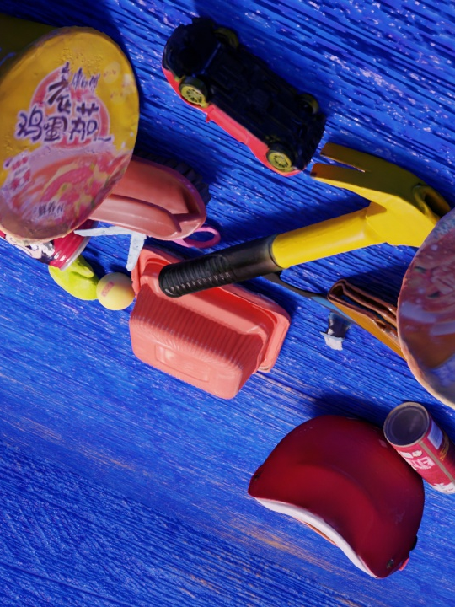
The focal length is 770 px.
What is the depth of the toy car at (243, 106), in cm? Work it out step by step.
Edges: (170, 36), (315, 152)
True size ≈ 10.9 cm
Apparent size = √((315 − 170)² + (152 − 36)²) = 186 px
Distance from the camera = focal length × true size / apparent size = 770 × 10.9 / 186 = 45.1 cm
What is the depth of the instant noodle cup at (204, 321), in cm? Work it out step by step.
Edges: (131, 276), (282, 346)
True size ≈ 16.8 cm
Apparent size = √((282 − 131)² + (346 − 276)²) = 166 px
Distance from the camera = focal length × true size / apparent size = 770 × 16.8 / 166 = 77.9 cm
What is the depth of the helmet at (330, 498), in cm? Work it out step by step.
Edges: (274, 448), (416, 542)
True size ≈ 20.7 cm
Apparent size = √((416 − 274)² + (542 − 448)²) = 170 px
Distance from the camera = focal length × true size / apparent size = 770 × 20.7 / 170 = 93.8 cm
